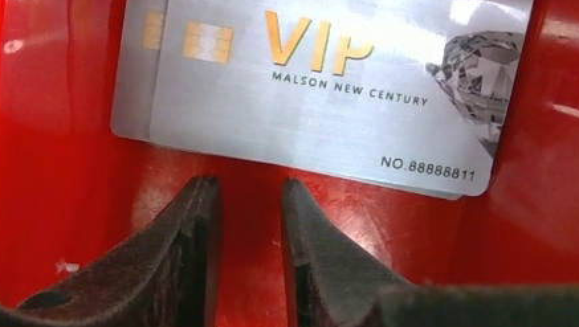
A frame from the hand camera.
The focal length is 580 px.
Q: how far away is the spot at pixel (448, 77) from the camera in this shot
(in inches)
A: Around 5.5 in
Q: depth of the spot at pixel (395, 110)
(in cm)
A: Around 14.1 cm
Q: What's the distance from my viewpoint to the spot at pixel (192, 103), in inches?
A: Around 5.4 in
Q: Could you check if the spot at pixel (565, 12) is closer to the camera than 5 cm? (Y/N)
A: N
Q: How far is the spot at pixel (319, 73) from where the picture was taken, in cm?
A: Around 13.7 cm
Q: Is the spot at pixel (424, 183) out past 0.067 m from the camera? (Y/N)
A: Y
